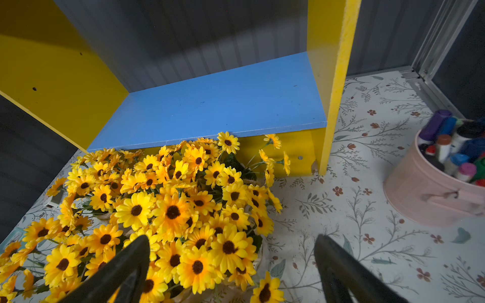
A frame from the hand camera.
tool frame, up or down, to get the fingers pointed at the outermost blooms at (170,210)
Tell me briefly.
The gripper should go down.
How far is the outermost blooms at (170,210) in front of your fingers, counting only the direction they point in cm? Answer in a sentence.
Ignoring sideways offset, the outermost blooms at (170,210) are ahead of the fingertips along the gripper's pointing direction by 6.7cm.
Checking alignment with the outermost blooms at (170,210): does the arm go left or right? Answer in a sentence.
To grasp the outermost blooms at (170,210), the jaws have to slide left.
